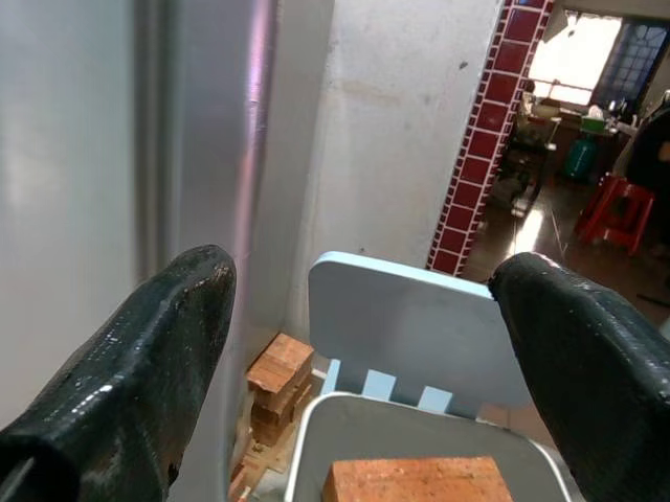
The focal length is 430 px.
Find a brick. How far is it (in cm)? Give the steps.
Location: (419, 482)
Opposite edges: (327, 479), (503, 479)
Span in the image = 503 - 327 = 176 px
True span ≈ 20.8 cm
Depth = focal length · true span / span in the image = 430 · 20.8 / 176 = 50.8 cm
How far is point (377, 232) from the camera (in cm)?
98.3
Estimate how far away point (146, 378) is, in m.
0.06
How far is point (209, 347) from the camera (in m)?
0.08
